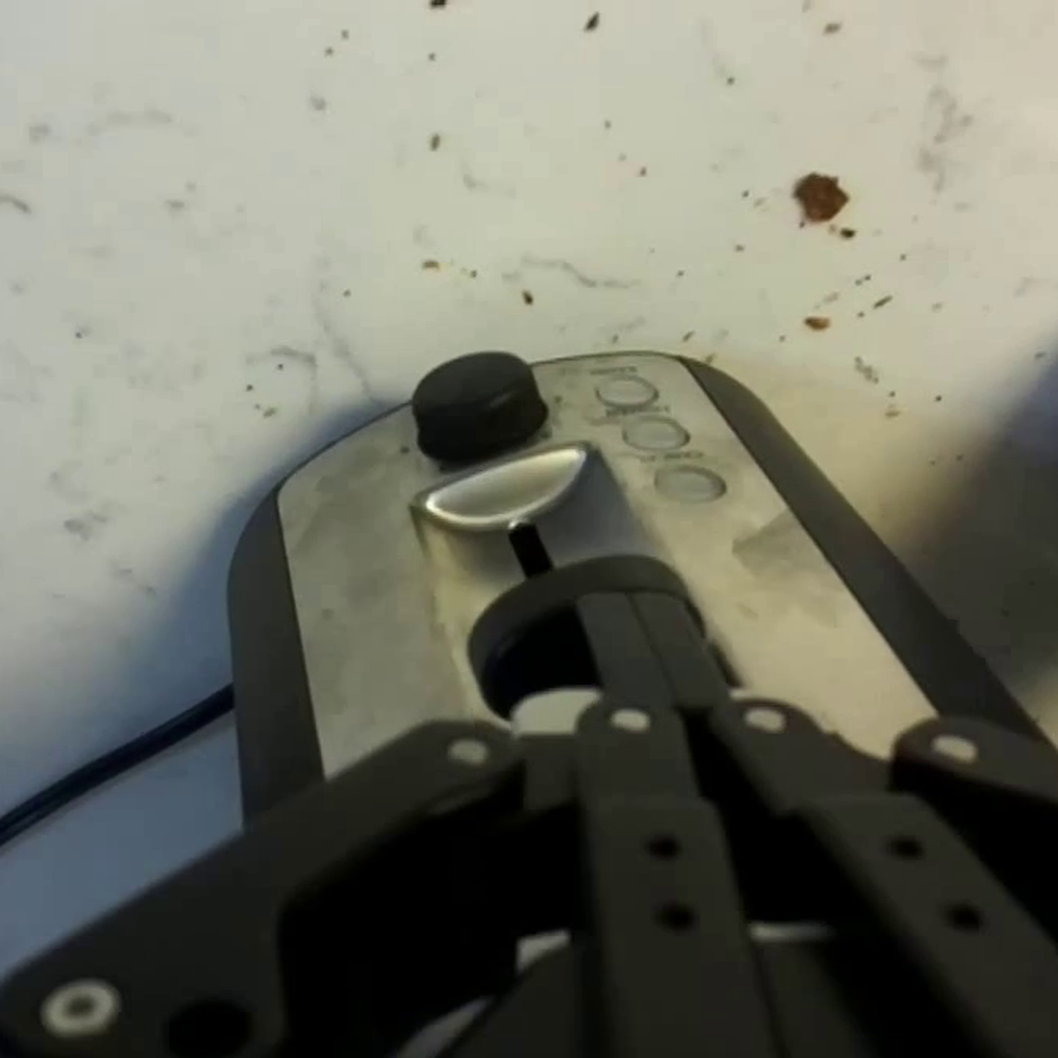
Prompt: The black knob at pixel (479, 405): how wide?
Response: 2.8cm

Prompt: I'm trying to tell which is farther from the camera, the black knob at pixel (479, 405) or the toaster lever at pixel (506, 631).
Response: the black knob

